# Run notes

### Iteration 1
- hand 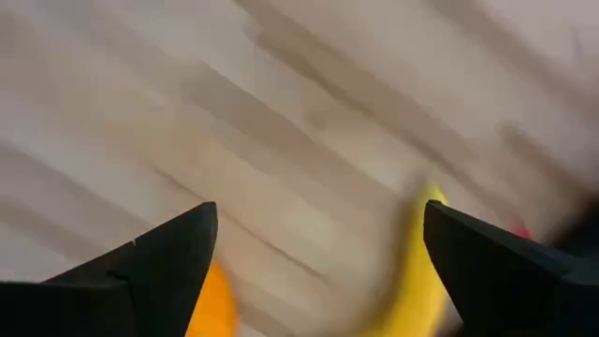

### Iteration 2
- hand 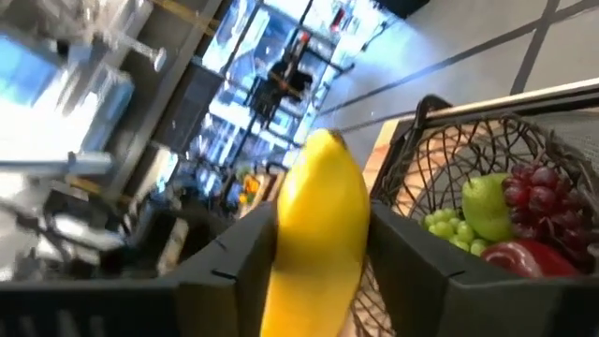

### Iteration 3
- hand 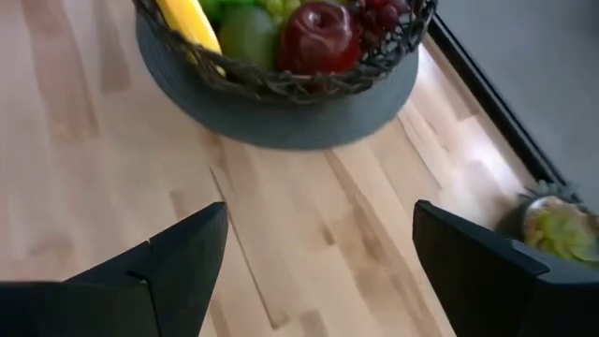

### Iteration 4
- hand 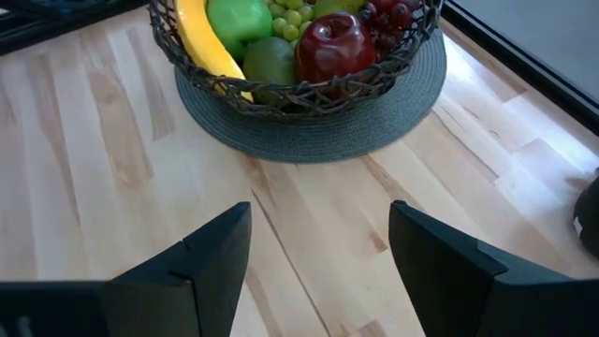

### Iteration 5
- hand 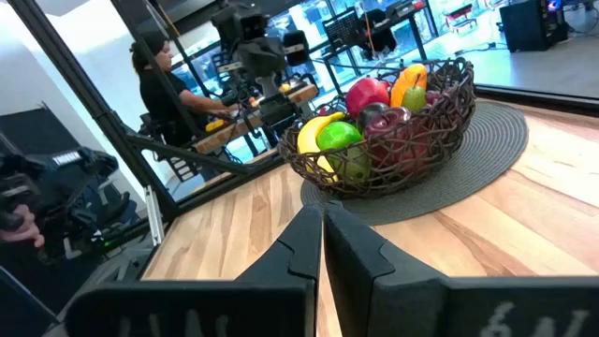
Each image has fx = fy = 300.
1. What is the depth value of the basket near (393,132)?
Somewhere near 0.368 m.
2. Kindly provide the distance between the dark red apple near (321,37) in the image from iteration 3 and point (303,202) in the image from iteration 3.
Best guess: 0.160 m.
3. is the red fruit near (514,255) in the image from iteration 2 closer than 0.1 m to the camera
No
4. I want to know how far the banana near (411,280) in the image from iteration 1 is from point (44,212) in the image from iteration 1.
It's about 0.313 m.
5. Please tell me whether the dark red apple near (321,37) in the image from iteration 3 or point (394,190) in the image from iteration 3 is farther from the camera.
Point (394,190) in the image from iteration 3, I'd say.
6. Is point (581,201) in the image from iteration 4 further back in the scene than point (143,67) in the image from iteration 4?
No
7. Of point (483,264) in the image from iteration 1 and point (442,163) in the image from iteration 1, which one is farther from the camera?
Farther: point (442,163) in the image from iteration 1
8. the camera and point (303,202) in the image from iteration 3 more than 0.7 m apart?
No
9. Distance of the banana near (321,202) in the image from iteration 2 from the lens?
That's 0.090 m.
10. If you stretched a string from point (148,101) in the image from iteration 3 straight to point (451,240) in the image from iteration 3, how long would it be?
It comes to 0.341 m.
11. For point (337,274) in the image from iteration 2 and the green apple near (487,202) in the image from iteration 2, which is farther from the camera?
That's the green apple near (487,202) in the image from iteration 2.
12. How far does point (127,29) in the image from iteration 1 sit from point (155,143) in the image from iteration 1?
I get 0.079 m.
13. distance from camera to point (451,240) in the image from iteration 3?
Point (451,240) in the image from iteration 3 sits about 0.083 m away.
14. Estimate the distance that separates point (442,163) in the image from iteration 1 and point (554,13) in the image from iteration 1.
0.113 m or so.
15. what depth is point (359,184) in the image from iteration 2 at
I'd say 0.093 m.
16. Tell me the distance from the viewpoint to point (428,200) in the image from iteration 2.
Roughly 0.530 m from the viewpoint.
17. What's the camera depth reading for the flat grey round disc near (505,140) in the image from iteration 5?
I'd say 0.418 m.
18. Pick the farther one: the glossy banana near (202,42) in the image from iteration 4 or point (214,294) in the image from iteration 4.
The glossy banana near (202,42) in the image from iteration 4.
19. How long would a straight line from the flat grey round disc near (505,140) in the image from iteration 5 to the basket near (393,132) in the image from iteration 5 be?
I'd say 0.179 m.
